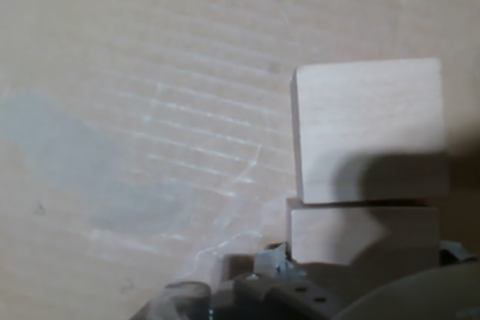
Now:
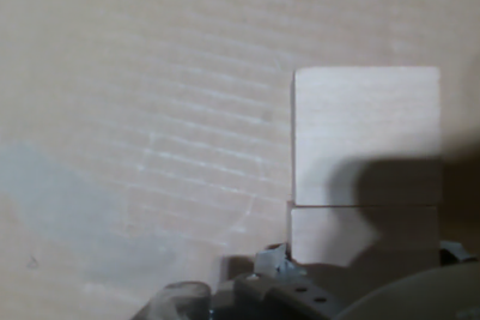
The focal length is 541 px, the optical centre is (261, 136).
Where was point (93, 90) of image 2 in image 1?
[102, 41]
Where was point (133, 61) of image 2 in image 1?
[141, 13]
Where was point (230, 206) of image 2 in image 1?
[236, 156]
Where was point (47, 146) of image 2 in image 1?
[55, 96]
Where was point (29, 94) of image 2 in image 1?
[38, 44]
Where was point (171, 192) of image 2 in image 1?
[178, 142]
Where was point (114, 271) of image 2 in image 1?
[120, 219]
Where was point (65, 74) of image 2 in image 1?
[74, 25]
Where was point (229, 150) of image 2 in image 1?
[235, 101]
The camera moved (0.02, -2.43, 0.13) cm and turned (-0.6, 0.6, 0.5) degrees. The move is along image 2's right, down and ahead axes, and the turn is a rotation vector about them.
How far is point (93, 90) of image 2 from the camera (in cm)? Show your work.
Same point in image 1: (102, 41)
Lens distortion: small
With the camera's turn undone = (102, 41) rotated by (0.6, -0.6, -0.5) degrees = (95, 36)
Shift in y = 36 - 90 = -54 px
Pixels from centre = 36 - 136 = -100 px
Depth = (focal length · move down - pixels from centre · move ahead) / shift = (541 · (-2.43) - (-100) · 0.13) / (-54) = (-1314.63 - (-13)) / (-54) = -1301.63 / (-54) = 24.1 cm
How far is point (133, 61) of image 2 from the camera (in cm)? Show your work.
Same point in image 1: (141, 13)
Lens distortion: small
With the camera's turn undone = (141, 13) rotated by (0.6, -0.6, -0.5) degrees = (134, 8)
Shift in y = 8 - 61 = -53 px
Pixels from centre = 8 - 136 = -128 px
Depth = (focal length · move down - pixels from centre · move ahead) / shift = (541 · (-2.43) - (-128) · 0.13) / (-53) = (-1314.63 - (-16.64)) / (-53) = -1297.99 / (-53) = 24.5 cm
